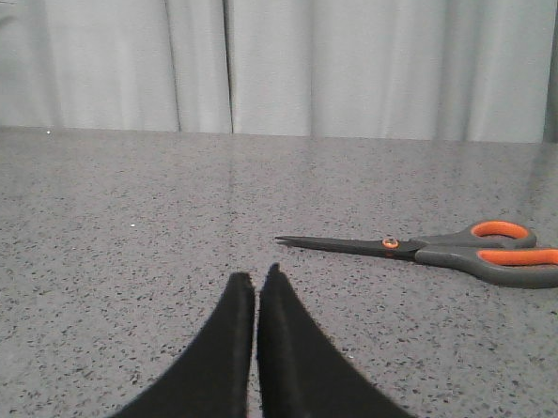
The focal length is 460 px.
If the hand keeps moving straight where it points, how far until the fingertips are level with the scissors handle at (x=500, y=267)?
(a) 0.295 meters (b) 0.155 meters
b
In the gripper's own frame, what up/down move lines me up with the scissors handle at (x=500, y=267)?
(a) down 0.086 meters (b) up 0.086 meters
a
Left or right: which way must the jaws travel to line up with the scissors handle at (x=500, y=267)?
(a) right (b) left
a
